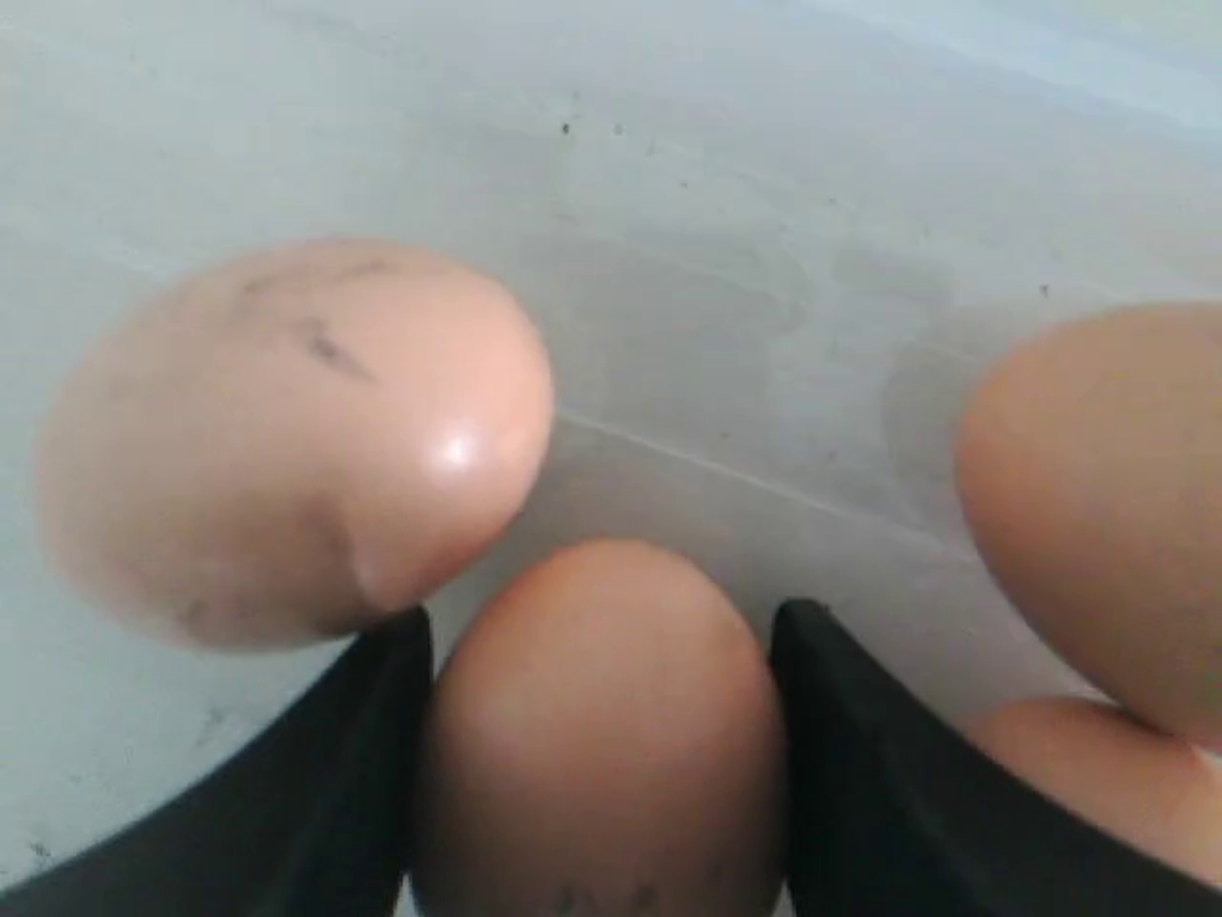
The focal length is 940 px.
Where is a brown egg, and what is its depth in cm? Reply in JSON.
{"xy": [604, 765], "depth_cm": 8.8}
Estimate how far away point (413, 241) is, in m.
0.127
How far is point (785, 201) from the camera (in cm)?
12.2
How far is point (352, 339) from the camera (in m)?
0.091
